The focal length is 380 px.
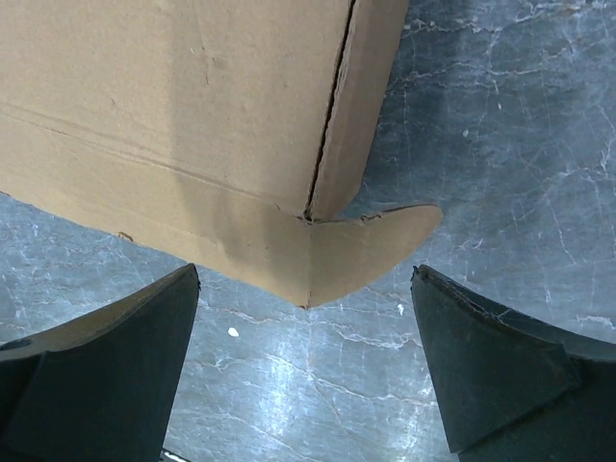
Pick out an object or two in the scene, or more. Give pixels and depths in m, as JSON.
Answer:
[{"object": "box", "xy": [192, 106], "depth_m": 0.123}]

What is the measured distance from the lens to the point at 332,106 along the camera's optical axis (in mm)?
106

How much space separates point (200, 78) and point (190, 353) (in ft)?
0.676

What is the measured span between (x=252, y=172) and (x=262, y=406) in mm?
196

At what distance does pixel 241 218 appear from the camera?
5.15 inches

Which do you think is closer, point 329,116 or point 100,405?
point 100,405

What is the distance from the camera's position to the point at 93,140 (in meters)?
0.143

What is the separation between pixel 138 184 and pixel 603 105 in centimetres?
17.8

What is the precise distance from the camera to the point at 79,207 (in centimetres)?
16.3

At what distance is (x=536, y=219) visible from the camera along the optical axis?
0.523 ft

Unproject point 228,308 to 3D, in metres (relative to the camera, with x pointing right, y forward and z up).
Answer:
(-0.050, 0.239, -0.048)

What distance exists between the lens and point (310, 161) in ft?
0.373

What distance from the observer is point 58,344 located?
0.074 m

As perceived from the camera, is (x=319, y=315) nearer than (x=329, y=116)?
No

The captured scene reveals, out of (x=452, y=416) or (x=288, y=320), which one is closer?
(x=452, y=416)

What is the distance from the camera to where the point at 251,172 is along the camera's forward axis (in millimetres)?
122

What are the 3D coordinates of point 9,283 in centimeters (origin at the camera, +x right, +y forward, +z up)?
(-25.6, 31.8, -4.4)

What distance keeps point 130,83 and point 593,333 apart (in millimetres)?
216
